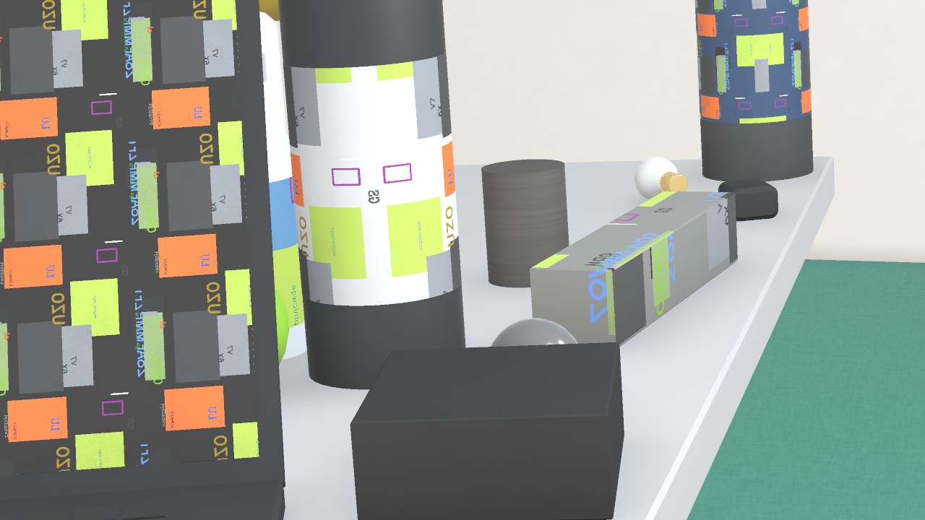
Does the box at pixel (x=491, y=434) fall at a range of less than 6.6 ft from the camera? Write 1 for yes and 0 for no.
Answer:
1
Report the depth value at the point at (x=811, y=167). Report lengths in feet. Digits only.
Answer:
4.9
Compared with the point at (x=622, y=337), is the bulb at pixel (x=658, y=178) farther from the camera? Write 1 for yes and 0 for no.
Answer:
1
For this image, determine the depth of the charger at pixel (x=752, y=198). Report lengths in feet. Digits only.
Answer:
4.4
I'd like the distance from the camera to the point at (x=736, y=316). Report lengths in feet. Digits only.
Answer:
3.6
Which is the far one, the point at (x=201, y=319) or the point at (x=852, y=248)?
Answer:
point at (x=852, y=248)
